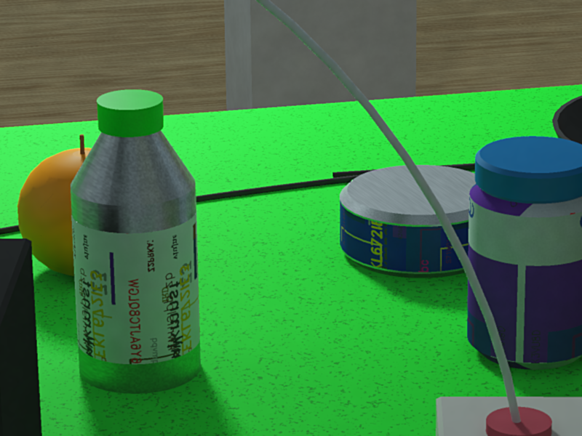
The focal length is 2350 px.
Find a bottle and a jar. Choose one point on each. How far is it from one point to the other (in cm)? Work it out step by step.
Bottle: pixel (135, 253), depth ≈ 106.1 cm
Jar: pixel (527, 250), depth ≈ 107.9 cm
Gap across the image ≈ 17.9 cm
Depth gap = 107.9 − 106.1 = 1.8 cm
Straight-line distance = √(gap across the image² + depth gap²) = √(17.9² + 1.8²) = 18.0 cm
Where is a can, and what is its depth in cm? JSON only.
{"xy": [405, 221], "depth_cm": 120.1}
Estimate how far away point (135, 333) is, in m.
1.075
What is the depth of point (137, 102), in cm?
106.1
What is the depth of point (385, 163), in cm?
138.2
